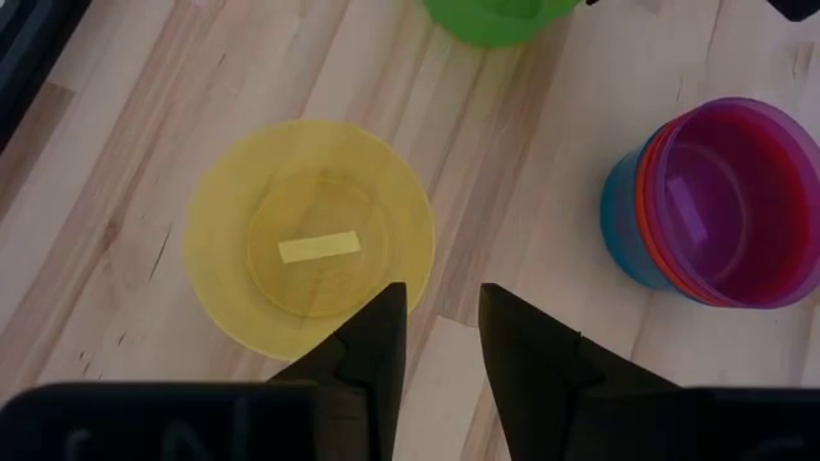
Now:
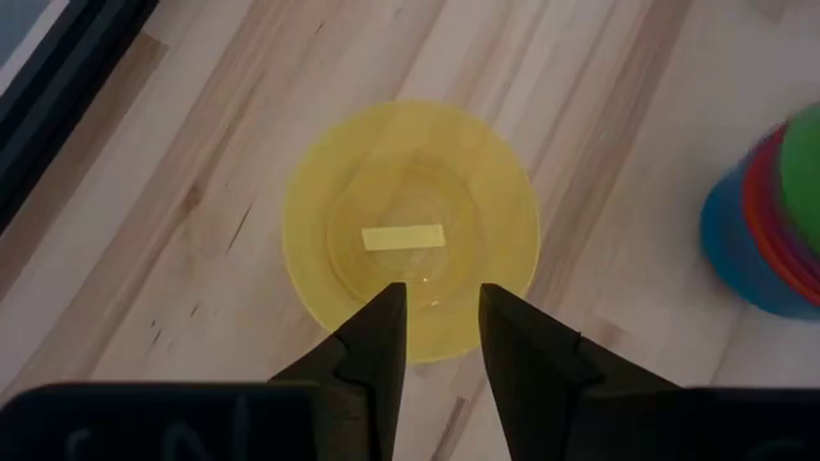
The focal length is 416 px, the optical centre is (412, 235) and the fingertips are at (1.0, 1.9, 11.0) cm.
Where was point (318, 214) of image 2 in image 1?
[233, 234]
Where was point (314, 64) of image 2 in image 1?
[219, 94]
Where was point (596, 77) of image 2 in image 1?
[490, 82]
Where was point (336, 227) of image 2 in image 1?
[254, 244]
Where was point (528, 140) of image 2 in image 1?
[431, 146]
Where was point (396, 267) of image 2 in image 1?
[314, 276]
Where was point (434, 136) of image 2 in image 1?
[340, 151]
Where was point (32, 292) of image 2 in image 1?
out of view
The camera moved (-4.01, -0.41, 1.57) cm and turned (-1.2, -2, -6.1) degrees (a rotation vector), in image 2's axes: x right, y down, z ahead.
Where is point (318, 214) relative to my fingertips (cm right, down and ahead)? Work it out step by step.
Match in image 1: (233, 234)
Lens distortion: small
With the camera's turn undone = (233, 234) rotated by (1.2, 2, 6.1) degrees = (251, 207)
Shift in x = 251 - 318 = -67 px
Pixels from centre = 251 - 412 = -161 px
Depth = (focal length * move right - pixels from centre * move ahead) / shift = (416 * (-4.01) - (-161) * 1.57) / (-67) = (-1668.16 - (-252.77)) / (-67) = -1415.39 / (-67) = 21.1 cm
Right of the camera = (x - centre x) * depth / focal length = (318 - 412) * 21.1 / 416 = -4.8 cm
Down from the camera = (y - centre y) * depth / focal length = (214 - 235) * 21.1 / 416 = -1.1 cm
Offset = (right, down, depth) - fingertips = (-4.8, -1.1, 21.1) - (1.0, 1.9, 11.0) = (-5.8, -3.0, 10.1) cm
If I closed now, would that point be between the fingertips? no
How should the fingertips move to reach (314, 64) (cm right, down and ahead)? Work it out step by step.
Match in image 1: (219, 94)
Lens distortion: small
With the camera's turn undone = (219, 94) rotated by (1.2, 2, 6.1) degrees = (251, 68)
Shift in x = 251 - 314 = -63 px
Pixels from centre = 251 - 412 = -161 px
Depth = (focal length * move right - pixels from centre * move ahead) / shift = (416 * (-4.01) - (-161) * 1.57) / (-63) = (-1668.16 - (-252.77)) / (-63) = -1415.39 / (-63) = 22.5 cm
Right of the camera = (x - centre x) * depth / focal length = (314 - 412) * 22.5 / 416 = -5.3 cm
Down from the camera = (y - centre y) * depth / focal length = (64 - 235) * 22.5 / 416 = -9.2 cm
Offset = (right, down, depth) - fingertips = (-5.3, -9.2, 22.5) - (1.0, 1.9, 11.0) = (-6.3, -11.1, 11.5) cm
If I closed now, would that point be between the fingertips? no
